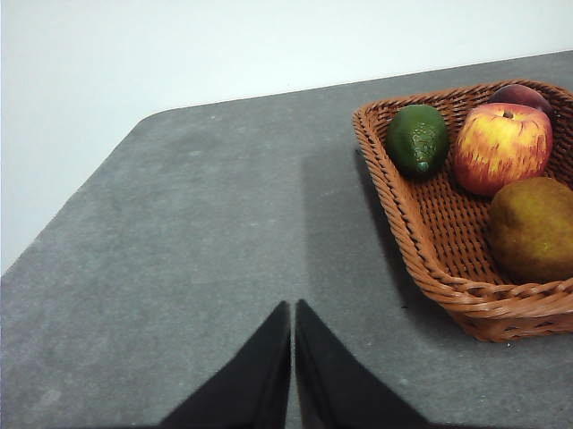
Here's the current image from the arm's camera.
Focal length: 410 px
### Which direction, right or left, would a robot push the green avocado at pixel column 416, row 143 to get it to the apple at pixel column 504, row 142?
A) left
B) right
B

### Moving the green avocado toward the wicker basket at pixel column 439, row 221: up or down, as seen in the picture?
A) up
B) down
B

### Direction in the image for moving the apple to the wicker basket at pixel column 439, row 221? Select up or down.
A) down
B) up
A

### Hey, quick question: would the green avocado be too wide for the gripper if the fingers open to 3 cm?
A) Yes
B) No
A

